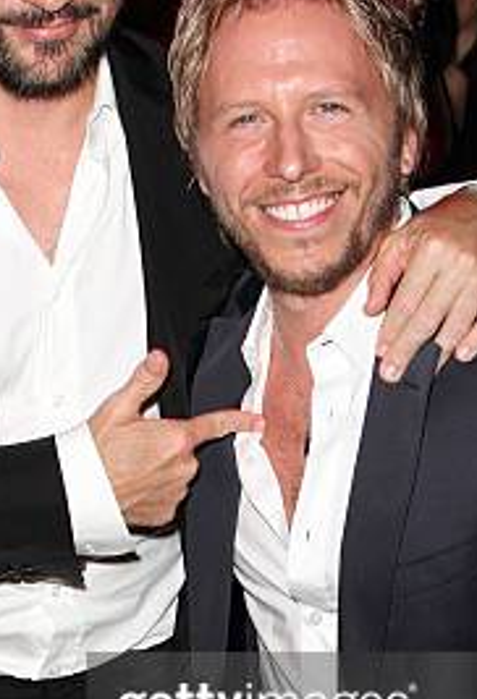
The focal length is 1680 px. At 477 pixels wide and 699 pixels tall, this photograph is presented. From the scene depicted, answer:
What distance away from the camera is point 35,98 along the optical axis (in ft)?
6.61

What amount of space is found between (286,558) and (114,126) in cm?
66

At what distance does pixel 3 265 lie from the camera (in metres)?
2.08

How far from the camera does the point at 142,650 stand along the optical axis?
7.04 ft

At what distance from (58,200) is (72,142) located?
0.25 ft

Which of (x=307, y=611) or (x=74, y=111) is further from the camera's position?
(x=74, y=111)

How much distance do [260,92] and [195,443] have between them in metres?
0.39

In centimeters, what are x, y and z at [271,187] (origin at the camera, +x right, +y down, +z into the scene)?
(4, -17, 182)

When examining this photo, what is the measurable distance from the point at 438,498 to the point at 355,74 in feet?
1.61

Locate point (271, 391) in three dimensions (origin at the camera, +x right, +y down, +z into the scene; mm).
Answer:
(38, 49, 1957)

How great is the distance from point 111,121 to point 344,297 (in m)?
0.47

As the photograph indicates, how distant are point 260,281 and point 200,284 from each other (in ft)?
0.31

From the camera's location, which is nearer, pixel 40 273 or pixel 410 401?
pixel 410 401

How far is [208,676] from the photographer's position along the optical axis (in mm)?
1997

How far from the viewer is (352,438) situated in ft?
5.86

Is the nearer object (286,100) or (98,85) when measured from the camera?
(286,100)

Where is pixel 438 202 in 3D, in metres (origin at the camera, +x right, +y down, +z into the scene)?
(0.23, -0.17, 1.95)

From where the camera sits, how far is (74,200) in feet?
6.91

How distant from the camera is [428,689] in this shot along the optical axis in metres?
1.74

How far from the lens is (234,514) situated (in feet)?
6.22

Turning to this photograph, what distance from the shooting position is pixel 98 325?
209 cm
